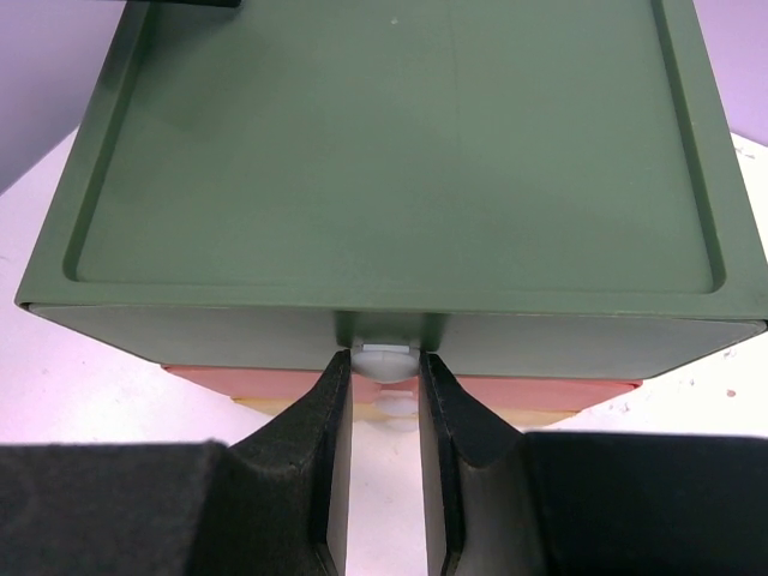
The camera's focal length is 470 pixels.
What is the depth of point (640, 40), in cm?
14.2
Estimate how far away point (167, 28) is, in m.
0.15
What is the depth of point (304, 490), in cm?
6.3
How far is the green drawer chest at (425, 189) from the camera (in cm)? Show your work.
Actual size ≈ 17.9 cm
Edge pixels: (58, 189), (744, 189)
Size in pixels = 744 - 58 = 686 px
Distance = focal length * actual size / size in pixels = 470 * 17.9 / 686 = 12.3 cm
